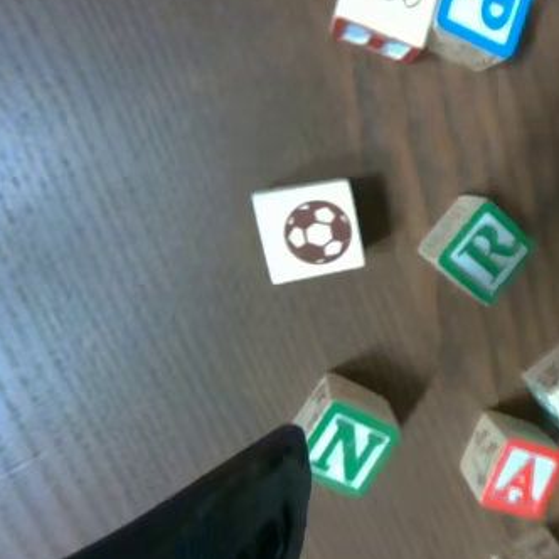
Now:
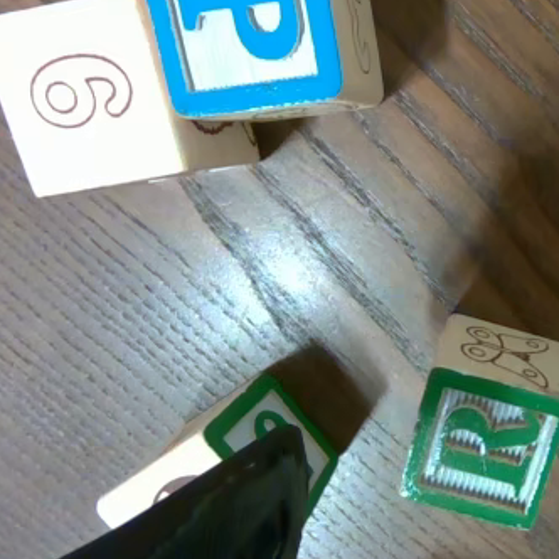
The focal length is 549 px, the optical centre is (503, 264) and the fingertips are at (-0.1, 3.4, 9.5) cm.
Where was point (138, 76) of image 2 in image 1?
out of view
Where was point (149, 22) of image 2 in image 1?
out of view
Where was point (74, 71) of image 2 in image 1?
out of view
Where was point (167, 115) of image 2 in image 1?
[431, 20]
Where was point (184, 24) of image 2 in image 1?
out of view
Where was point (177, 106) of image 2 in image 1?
[437, 19]
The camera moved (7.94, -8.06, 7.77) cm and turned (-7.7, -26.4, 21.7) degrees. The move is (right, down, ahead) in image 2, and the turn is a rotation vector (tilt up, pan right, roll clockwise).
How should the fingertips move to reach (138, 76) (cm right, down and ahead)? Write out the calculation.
Match in image 1: out of view, so can't triangulate
Depth ~ 9.1 cm
Right of the camera = (x - centre x) * depth / focal length = (138 - 503) * 9.1 / 549 = -6.1 cm
Down from the camera = (y - centre y) * depth / focal length = (76 - 264) * 9.1 / 549 = -3.1 cm
Offset = (right, down, depth) - fingertips = (-6.1, -3.1, 9.1) - (-0.1, 3.4, 9.5) = (-6.0, -6.5, -0.4) cm
Between the fingers? no
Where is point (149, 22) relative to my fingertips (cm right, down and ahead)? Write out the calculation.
Match in image 1: out of view, so can't triangulate
Depth ~ 9.0 cm
Right of the camera = (x - centre x) * depth / focal length = (149 - 503) * 9.0 / 549 = -5.8 cm
Down from the camera = (y - centre y) * depth / focal length = (22 - 264) * 9.0 / 549 = -4.0 cm
Offset = (right, down, depth) - fingertips = (-5.8, -4.0, 9.0) - (-0.1, 3.4, 9.5) = (-5.7, -7.4, -0.5) cm
Between the fingers? no
